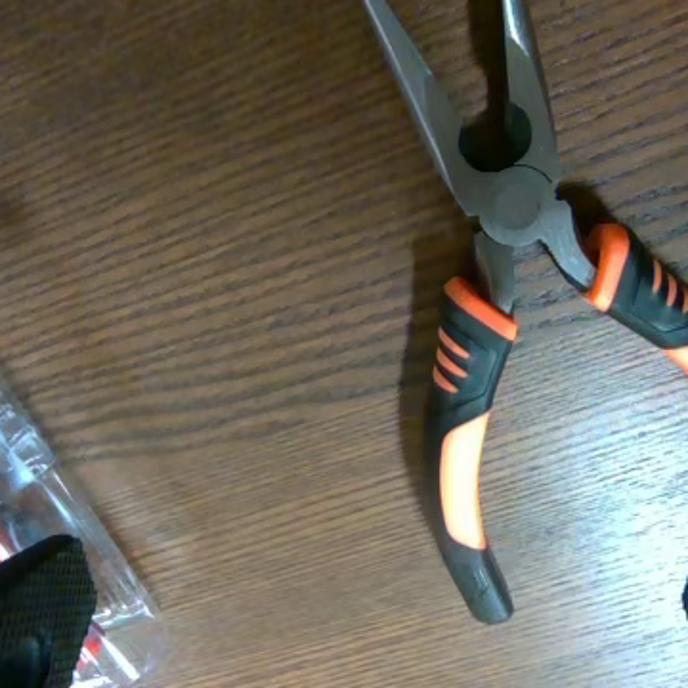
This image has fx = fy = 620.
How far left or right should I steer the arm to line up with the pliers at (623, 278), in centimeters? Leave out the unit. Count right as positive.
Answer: 4.9
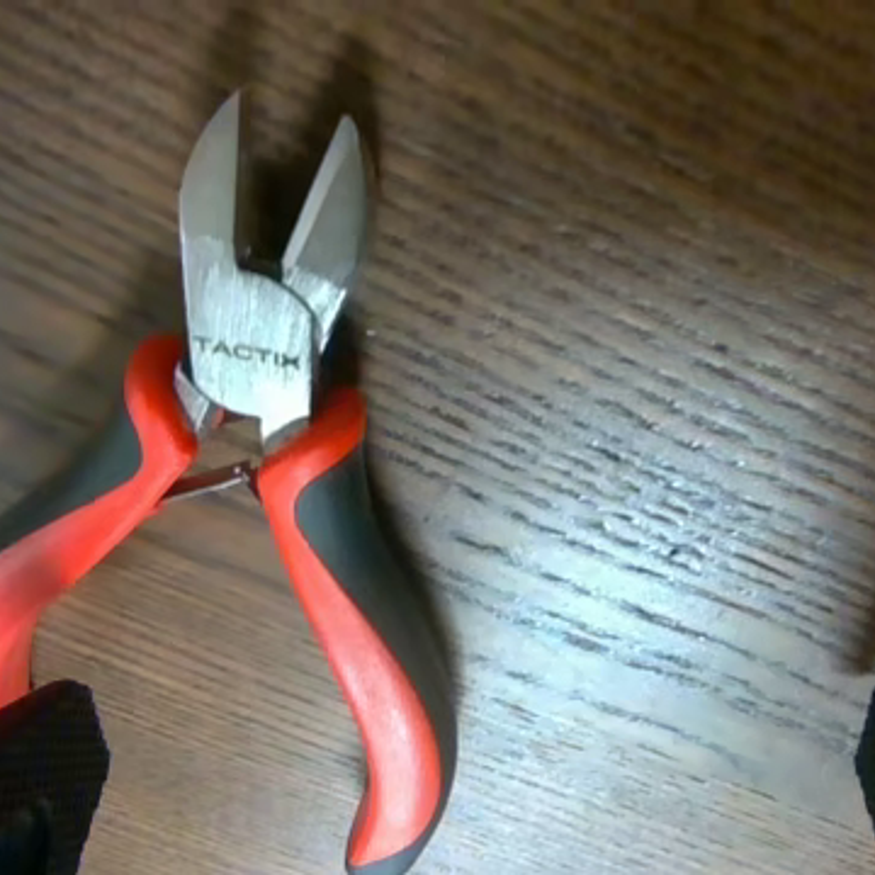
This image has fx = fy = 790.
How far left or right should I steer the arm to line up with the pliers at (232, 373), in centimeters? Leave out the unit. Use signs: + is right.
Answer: -2.4
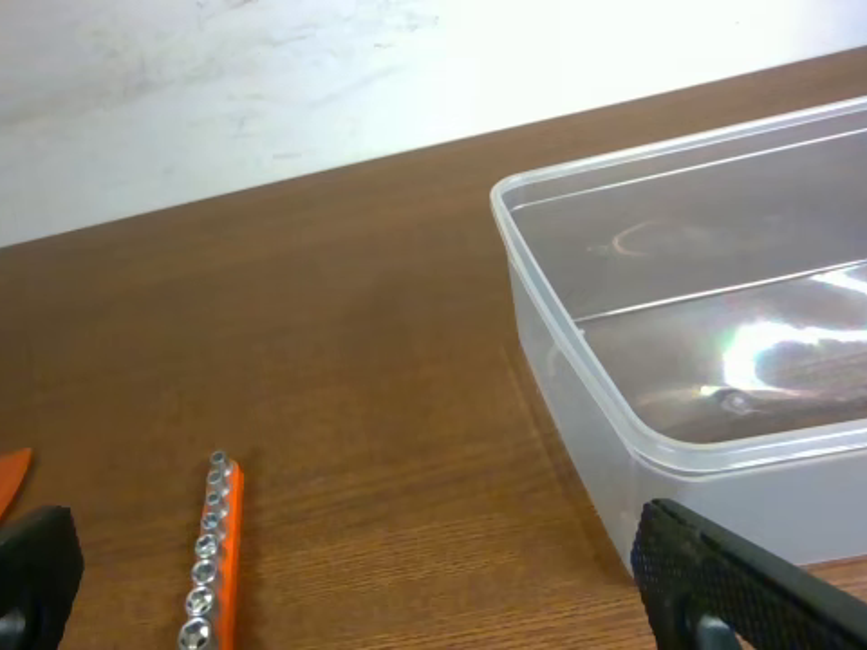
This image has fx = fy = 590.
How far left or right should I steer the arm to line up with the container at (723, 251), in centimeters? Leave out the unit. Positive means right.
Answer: 20.2
